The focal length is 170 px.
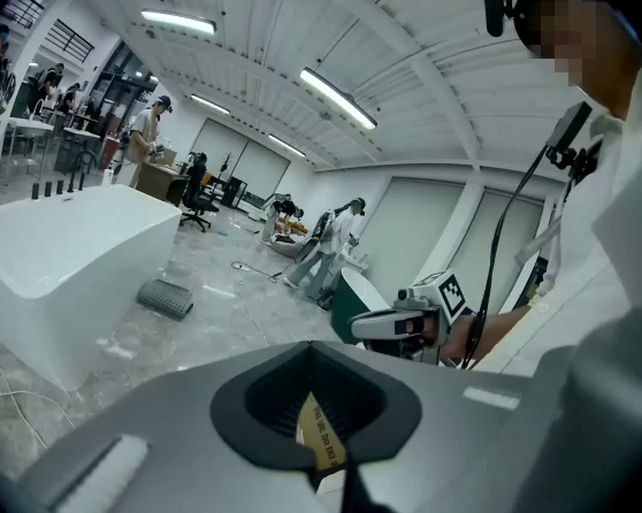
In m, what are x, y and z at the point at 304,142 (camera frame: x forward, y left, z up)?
(4.276, 0.433, 3.171)

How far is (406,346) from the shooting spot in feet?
0.78

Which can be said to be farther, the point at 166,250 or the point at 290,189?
the point at 290,189

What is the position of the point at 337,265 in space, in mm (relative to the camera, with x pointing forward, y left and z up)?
(2423, -235, -121)

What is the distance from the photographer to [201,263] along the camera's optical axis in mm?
1755

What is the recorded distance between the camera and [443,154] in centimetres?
213.7

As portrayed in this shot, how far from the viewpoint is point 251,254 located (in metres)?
2.86

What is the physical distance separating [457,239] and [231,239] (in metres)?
3.52

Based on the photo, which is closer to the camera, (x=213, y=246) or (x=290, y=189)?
(x=213, y=246)

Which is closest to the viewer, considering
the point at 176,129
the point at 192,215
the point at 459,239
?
the point at 459,239

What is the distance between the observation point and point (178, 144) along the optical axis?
160.43 inches

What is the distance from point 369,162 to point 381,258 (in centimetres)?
228.0

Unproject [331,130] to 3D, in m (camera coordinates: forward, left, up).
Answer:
(3.370, -0.267, 2.802)

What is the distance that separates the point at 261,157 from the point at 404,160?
15.287ft

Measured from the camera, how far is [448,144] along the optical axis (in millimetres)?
1908

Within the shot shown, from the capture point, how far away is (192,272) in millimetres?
1537

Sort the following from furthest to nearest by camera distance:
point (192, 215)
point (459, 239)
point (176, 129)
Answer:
point (176, 129), point (192, 215), point (459, 239)

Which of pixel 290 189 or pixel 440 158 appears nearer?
pixel 440 158

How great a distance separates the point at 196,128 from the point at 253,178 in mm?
2677

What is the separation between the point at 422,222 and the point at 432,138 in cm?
126.5

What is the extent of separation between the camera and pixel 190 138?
417.8 centimetres

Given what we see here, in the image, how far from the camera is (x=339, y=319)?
202.1 centimetres

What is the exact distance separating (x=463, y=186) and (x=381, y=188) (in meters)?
1.51
